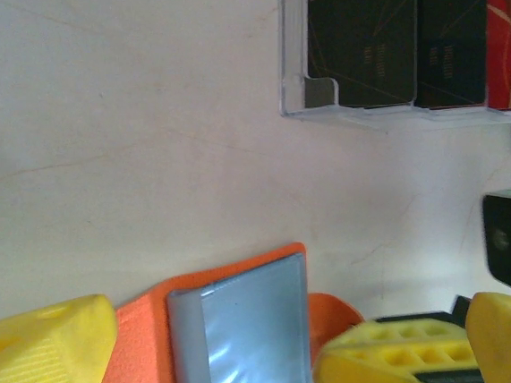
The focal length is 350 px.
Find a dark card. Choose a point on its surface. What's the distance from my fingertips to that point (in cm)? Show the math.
Where the fingertips would meet: at (290, 312), depth ≈ 9.4 cm
Dark card: at (361, 11), depth ≈ 16.0 cm
Ahead = object depth - fingertip depth = 16.0 - 9.4 = 6.6 cm
Right of the fingertips ≈ 3.4 cm
Down from the fingertips ≈ -11.3 cm
Straight-line distance = √(ahead² + right² + down²) = √(6.6² + 3.4² + (-11.3)²) = 13.5 cm
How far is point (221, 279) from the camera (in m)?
0.144
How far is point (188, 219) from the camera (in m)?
0.140
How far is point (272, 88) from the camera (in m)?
0.167
